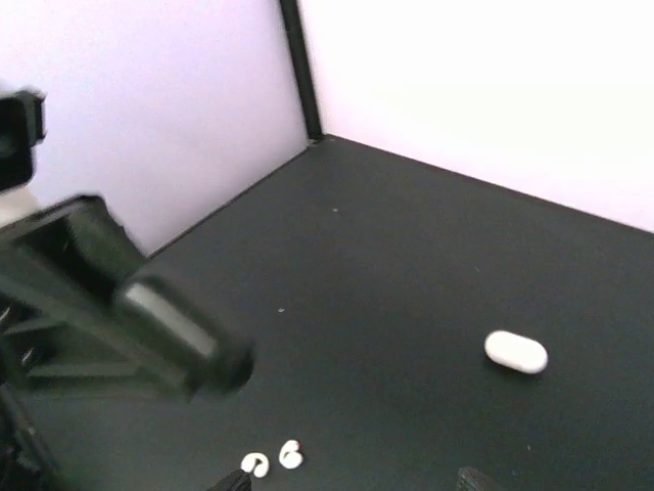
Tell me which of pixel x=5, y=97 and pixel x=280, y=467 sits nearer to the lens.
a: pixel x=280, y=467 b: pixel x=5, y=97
b
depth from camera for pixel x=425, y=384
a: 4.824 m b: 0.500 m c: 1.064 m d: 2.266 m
b
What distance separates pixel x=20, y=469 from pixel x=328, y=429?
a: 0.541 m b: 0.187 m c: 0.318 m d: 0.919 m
c
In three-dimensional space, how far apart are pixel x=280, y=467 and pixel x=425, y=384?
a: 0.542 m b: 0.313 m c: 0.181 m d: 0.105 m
c
